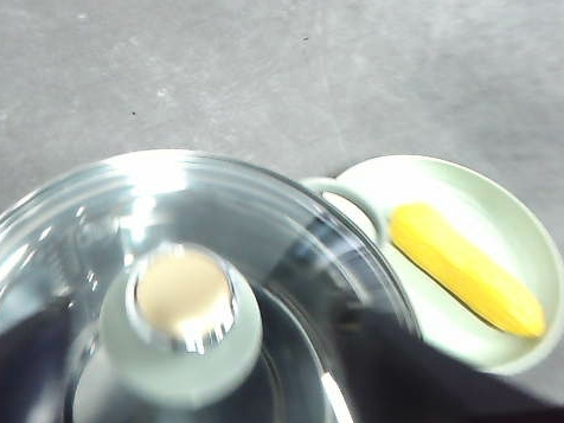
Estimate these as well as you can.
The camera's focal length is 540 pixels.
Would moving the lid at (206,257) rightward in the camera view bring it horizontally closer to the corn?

Yes

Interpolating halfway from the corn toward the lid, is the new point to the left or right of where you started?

Left

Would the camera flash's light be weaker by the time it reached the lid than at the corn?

No

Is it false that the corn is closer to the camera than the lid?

Yes

